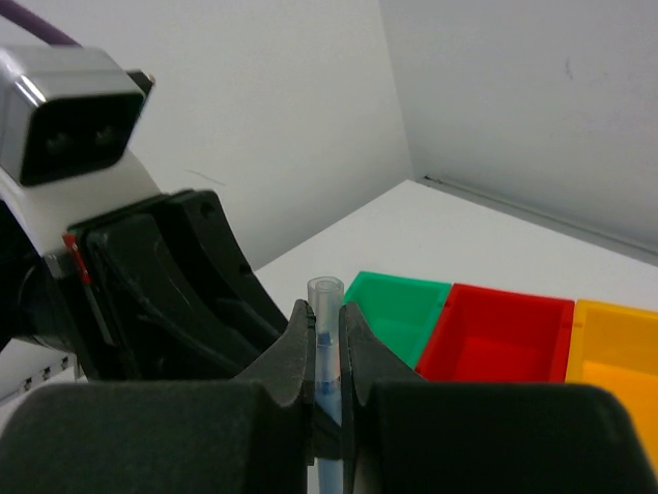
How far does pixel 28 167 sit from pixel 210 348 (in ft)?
0.286

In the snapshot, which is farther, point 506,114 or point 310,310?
point 506,114

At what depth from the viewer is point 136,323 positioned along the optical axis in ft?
0.504

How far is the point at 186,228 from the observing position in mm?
171

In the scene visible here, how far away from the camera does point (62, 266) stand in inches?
5.68

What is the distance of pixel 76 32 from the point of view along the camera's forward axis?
57.1 centimetres

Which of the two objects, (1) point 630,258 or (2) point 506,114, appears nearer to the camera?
(1) point 630,258

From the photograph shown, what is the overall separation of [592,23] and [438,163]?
15.88 inches

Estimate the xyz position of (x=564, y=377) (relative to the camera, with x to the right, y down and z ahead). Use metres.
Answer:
(0.190, 0.106, 0.323)

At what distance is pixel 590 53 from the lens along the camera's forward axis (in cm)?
51.0

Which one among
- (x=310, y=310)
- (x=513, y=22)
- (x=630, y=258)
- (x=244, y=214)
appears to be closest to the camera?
(x=310, y=310)

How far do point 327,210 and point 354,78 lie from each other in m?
0.275

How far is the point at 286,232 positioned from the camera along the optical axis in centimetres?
85.9

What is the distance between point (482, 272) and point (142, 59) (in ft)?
1.957

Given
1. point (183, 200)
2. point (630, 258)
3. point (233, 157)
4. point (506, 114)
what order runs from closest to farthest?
1. point (183, 200)
2. point (630, 258)
3. point (506, 114)
4. point (233, 157)

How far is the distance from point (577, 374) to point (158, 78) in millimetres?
677

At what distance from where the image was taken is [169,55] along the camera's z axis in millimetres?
637

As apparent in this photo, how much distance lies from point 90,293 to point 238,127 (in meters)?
0.629

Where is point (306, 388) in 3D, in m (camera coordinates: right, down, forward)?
(-0.004, 0.026, 0.074)

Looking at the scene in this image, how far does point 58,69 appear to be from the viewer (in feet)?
0.422

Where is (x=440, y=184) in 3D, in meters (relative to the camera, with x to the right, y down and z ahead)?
(0.234, -0.130, 0.850)

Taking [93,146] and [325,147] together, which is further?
[325,147]

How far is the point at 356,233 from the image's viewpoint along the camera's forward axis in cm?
74.1
